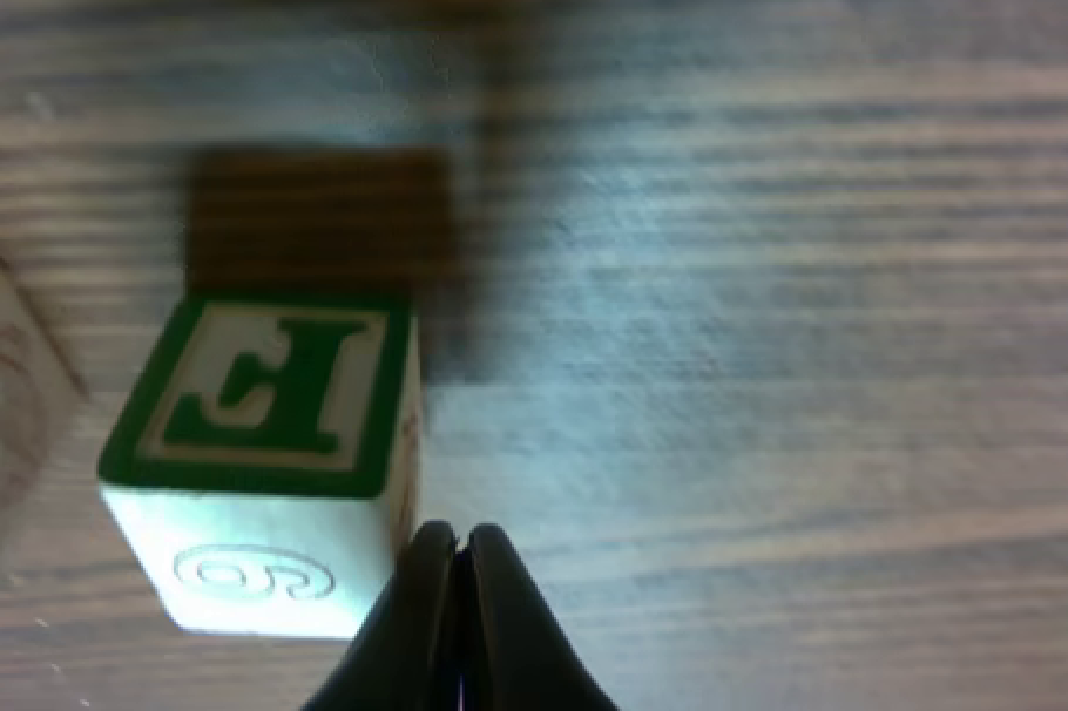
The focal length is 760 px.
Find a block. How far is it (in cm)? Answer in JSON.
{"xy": [259, 461], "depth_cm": 8.0}
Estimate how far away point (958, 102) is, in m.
0.07
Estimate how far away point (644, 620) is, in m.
0.15
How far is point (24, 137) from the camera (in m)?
0.08
